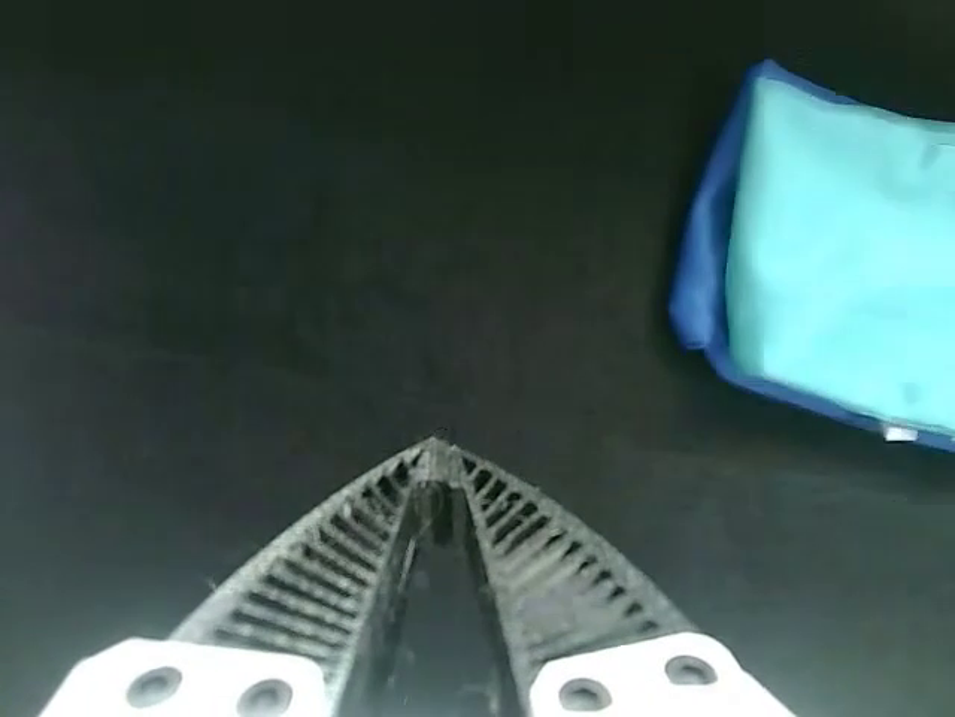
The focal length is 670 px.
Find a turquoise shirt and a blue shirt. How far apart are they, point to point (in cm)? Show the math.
Turquoise shirt: pixel (843, 286), depth ≈ 29.8 cm
Blue shirt: pixel (700, 286), depth ≈ 31.7 cm
Difference across the image ≈ 5.7 cm
Depth difference = 31.7 − 29.8 = 1.9 cm
Total distance = √(difference across the image² + depth difference²) = √(5.7² + 1.9²) = 6.0 cm
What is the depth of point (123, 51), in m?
0.377
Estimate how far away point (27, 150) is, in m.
0.362
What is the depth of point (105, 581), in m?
0.304
